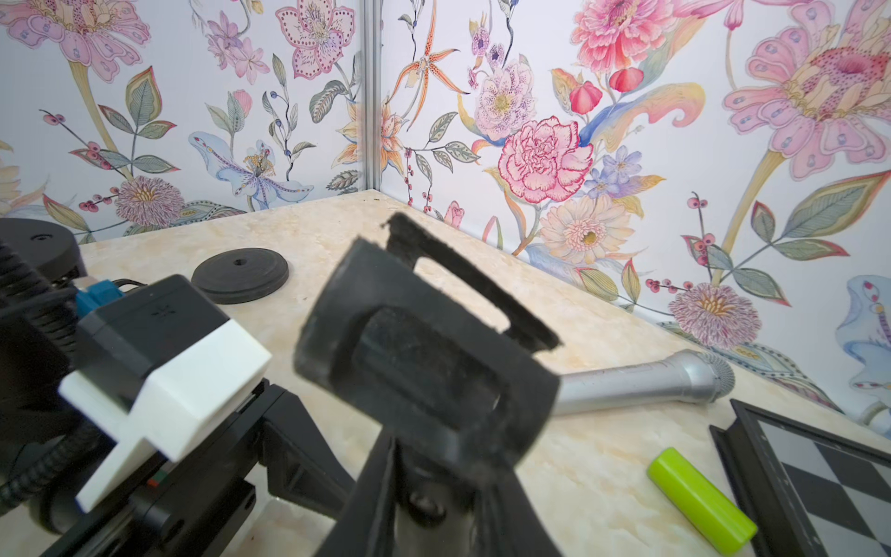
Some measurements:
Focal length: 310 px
(1) Looking down the gripper's axis, how far ahead of the tips is the black disc @ (x=240, y=274)?
Solution: 293 millimeters
(2) Horizontal alignment with the black disc @ (x=240, y=274) requires moving which way, left or right?
Solution: left
